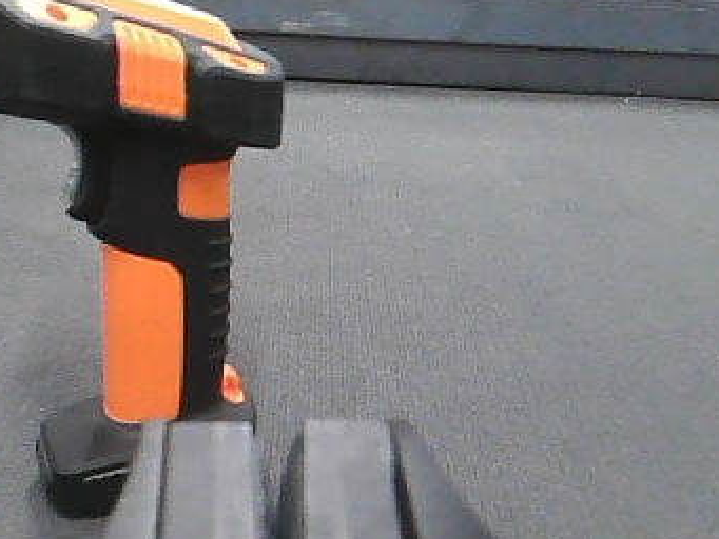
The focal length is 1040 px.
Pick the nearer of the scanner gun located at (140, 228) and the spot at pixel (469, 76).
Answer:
scanner gun located at (140, 228)
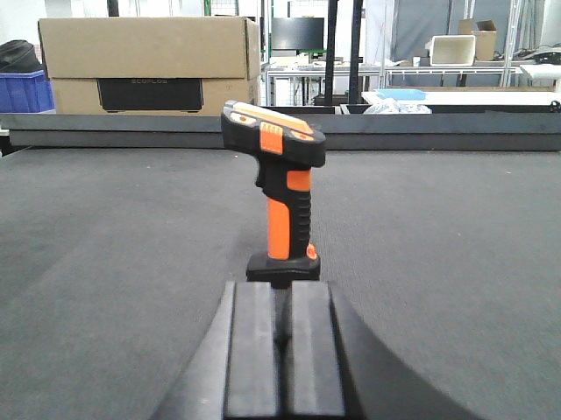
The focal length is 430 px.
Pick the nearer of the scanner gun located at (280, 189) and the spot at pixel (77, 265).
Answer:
scanner gun located at (280, 189)
